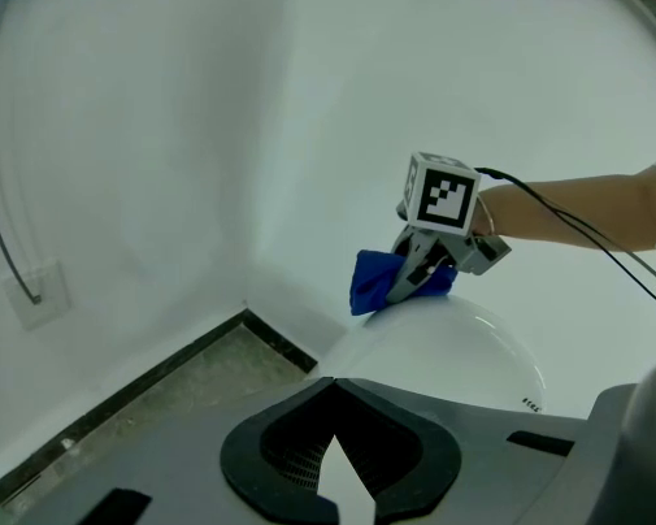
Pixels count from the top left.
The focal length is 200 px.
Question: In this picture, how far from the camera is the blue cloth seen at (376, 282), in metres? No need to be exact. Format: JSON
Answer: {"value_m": 0.27}

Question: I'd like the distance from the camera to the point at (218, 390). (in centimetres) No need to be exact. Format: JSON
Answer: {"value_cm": 49}

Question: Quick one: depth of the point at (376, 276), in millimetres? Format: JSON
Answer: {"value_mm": 266}

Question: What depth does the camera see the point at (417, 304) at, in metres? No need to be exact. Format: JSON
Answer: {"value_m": 0.25}

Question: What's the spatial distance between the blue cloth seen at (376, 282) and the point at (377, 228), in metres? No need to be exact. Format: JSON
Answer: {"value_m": 0.31}

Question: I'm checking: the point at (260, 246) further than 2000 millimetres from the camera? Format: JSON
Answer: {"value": false}

